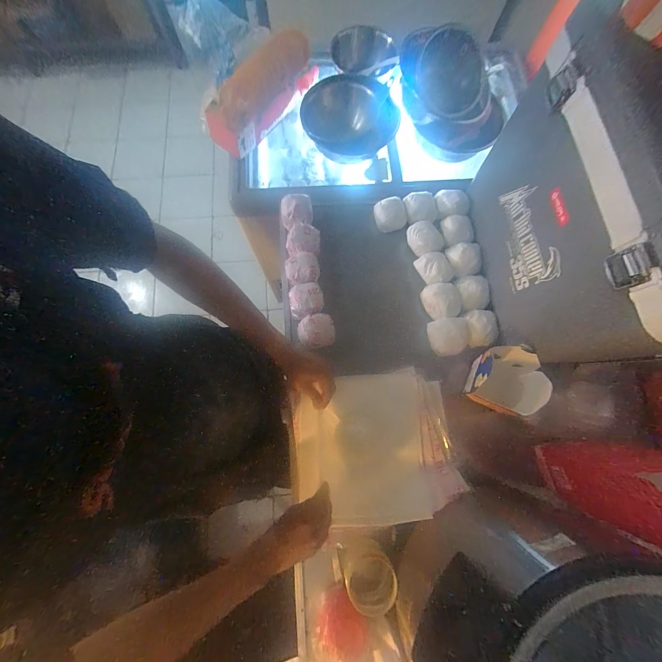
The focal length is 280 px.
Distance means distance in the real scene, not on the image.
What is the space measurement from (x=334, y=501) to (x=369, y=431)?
149 mm

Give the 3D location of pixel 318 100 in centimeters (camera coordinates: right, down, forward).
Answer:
(-3.1, -58.8, 71.2)

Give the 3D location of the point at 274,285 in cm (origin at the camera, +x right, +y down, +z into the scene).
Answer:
(-24.9, -20.2, 123.2)

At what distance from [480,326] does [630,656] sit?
0.56m

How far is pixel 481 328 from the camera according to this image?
65.0cm

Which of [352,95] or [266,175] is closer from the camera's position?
[352,95]

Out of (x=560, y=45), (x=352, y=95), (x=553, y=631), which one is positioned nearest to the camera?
(x=560, y=45)

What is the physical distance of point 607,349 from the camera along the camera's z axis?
50.6 cm

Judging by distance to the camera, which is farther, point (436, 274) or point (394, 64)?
point (394, 64)

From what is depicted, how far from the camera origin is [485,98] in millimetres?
654

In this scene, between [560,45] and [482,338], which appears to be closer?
[560,45]

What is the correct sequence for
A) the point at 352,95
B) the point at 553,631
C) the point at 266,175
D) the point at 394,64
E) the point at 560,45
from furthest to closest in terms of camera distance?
the point at 266,175 > the point at 394,64 > the point at 352,95 > the point at 553,631 > the point at 560,45

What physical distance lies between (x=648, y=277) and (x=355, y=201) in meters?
0.60

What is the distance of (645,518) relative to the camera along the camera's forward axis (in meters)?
0.44

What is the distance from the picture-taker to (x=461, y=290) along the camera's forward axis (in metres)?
0.67

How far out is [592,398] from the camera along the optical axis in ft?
1.86

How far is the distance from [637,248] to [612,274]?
0.124 ft

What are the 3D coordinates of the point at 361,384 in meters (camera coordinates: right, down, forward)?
(0.066, 0.113, 0.593)

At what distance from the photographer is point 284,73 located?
68.2 centimetres

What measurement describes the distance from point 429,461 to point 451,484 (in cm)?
5.5

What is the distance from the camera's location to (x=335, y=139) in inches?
28.50

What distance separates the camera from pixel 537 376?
0.58 meters

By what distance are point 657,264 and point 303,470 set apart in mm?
618
